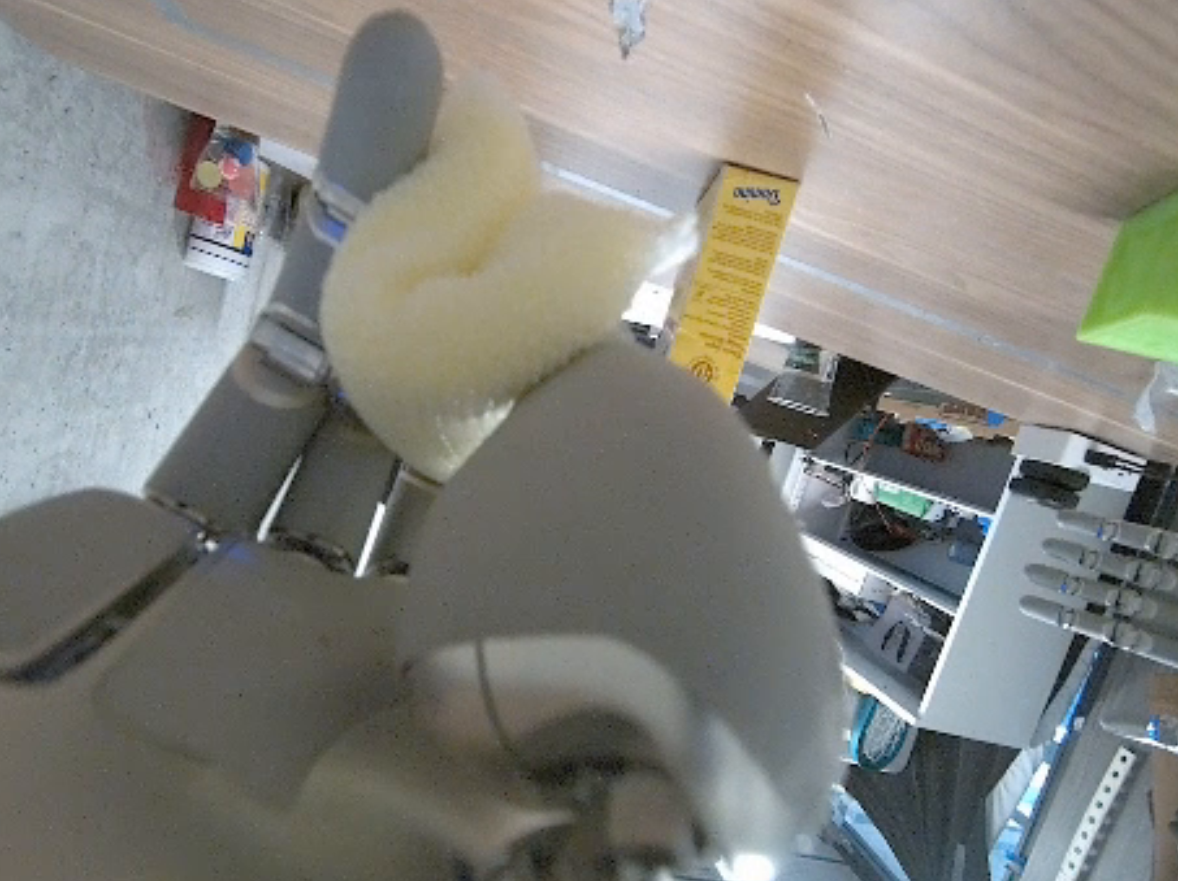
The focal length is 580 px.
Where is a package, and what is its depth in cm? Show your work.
Position in the image: (747, 198)
Opposite edges: (689, 268), (763, 291)
Size in the image = sqrt((763 - 689)^2 + (291 - 268)^2) = 77 px
Real size: about 4.5 cm
Depth = focal length * real size / size in the image = 580 * 4.5 / 77 = 33.9 cm
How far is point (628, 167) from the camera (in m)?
0.400
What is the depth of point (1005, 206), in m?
0.294
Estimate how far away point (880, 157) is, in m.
0.286
